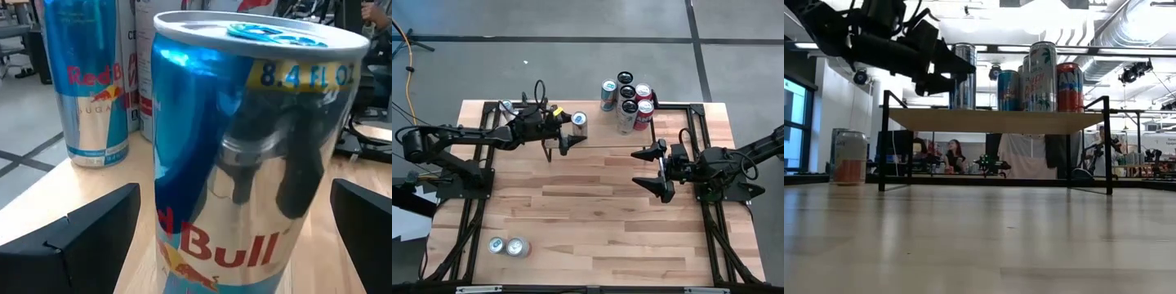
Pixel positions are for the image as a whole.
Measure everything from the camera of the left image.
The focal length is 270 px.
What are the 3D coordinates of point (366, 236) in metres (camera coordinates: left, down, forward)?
(-0.055, 0.029, 0.082)

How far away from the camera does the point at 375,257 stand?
3.08 inches

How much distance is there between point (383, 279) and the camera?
76mm

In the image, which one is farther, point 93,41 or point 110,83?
point 110,83

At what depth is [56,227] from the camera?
0.227ft

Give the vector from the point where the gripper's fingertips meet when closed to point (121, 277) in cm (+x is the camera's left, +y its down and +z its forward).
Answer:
(5.6, 5.3, 4.0)

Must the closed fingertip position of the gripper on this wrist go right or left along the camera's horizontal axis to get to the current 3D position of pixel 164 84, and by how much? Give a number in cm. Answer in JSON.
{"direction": "left", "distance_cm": 2.1}

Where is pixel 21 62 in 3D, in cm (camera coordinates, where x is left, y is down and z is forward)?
(211.9, -102.8, 327.9)

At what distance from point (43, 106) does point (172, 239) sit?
114.07 inches

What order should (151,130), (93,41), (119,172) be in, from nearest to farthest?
1. (93,41)
2. (119,172)
3. (151,130)

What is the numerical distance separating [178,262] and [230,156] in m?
0.047

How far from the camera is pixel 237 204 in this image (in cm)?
6.8

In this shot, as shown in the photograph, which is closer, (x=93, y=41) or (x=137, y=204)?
(x=137, y=204)

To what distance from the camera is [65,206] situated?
0.628 feet

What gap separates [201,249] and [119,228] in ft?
0.096

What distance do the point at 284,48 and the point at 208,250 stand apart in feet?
0.194

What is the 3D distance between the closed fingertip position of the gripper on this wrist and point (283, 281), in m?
0.256

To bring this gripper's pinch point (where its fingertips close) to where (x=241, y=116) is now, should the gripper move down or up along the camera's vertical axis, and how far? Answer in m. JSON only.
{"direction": "up", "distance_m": 0.026}

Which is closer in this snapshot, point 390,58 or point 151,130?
point 151,130

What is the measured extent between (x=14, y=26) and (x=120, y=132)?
369.3cm

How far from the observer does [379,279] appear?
0.077m

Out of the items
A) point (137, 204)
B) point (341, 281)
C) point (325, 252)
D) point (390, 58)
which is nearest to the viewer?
point (137, 204)

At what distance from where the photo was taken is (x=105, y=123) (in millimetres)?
208

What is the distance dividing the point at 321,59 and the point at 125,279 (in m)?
0.148

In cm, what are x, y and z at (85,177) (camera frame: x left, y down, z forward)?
(9.0, 2.4, 21.9)

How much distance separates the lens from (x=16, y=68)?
3248mm

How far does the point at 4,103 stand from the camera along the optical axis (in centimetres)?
253.3
